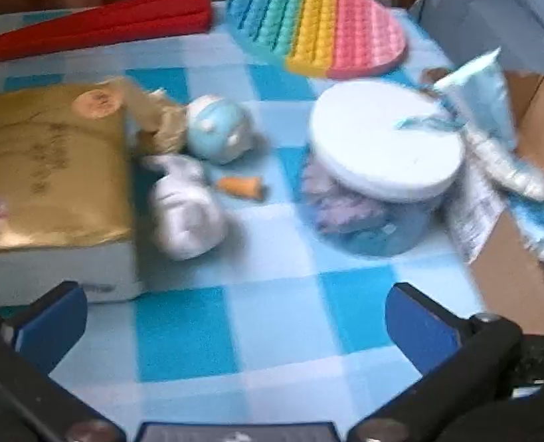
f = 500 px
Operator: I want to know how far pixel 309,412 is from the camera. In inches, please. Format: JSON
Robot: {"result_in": 9.9}
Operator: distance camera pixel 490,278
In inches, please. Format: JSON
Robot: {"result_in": 11.6}
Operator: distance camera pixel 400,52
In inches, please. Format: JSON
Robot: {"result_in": 19.0}
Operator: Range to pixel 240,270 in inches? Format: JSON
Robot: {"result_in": 11.9}
